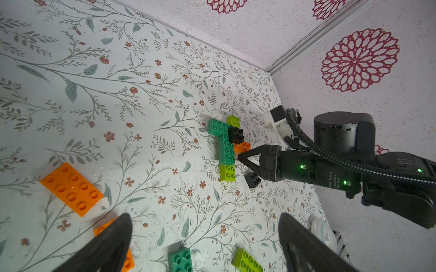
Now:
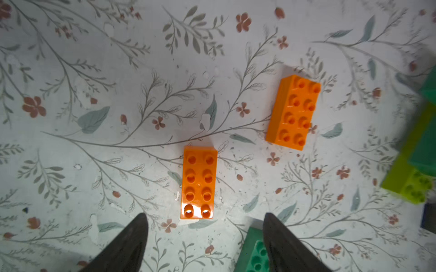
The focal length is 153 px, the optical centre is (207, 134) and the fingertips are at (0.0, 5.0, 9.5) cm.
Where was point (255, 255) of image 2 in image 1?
[177, 268]
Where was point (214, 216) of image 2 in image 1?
[138, 266]
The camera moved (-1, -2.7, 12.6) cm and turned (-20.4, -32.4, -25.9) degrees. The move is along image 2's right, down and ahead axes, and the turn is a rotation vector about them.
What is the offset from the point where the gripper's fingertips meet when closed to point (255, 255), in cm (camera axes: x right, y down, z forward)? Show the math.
Same point in image 1: (177, 268)
Lens distortion: small
With the camera's turn undone = (177, 268) rotated by (20.4, 32.4, 25.9) degrees = (227, 188)
Shift in y = 188 - 255 = -67 px
Pixels from centre = 188 - 134 = 54 px
Depth = (focal length * move down - pixels from centre * move ahead) / shift = (153 * (-2.7) - 54 * 12.6) / (-67) = (-413.1 - 680.4) / (-67) = -1093.5 / (-67) = 16.3 cm
Right of the camera ≈ 5.2 cm
Down from the camera ≈ 12.1 cm
From the fingertips = (right, down, depth) - fingertips = (5.2, 12.1, 16.3) - (0.0, 5.0, 9.5) = (5.2, 7.1, 6.8) cm
Between the fingers? no
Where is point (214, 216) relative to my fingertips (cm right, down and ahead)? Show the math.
Same point in image 1: (138, 266)
Lens distortion: small
With the camera's turn undone = (138, 266) rotated by (20.4, 32.4, 25.9) degrees = (204, 168)
Shift in y = 168 - 216 = -48 px
Pixels from centre = 168 - 134 = 34 px
Depth = (focal length * move down - pixels from centre * move ahead) / shift = (153 * (-2.7) - 34 * 12.6) / (-48) = (-413.1 - 428.4) / (-48) = -841.5 / (-48) = 17.5 cm
Right of the camera ≈ 0.9 cm
Down from the camera ≈ 8.8 cm
From the fingertips = (right, down, depth) - fingertips = (0.9, 8.8, 17.5) - (0.0, 5.0, 9.5) = (0.9, 3.8, 8.0) cm
Between the fingers? no
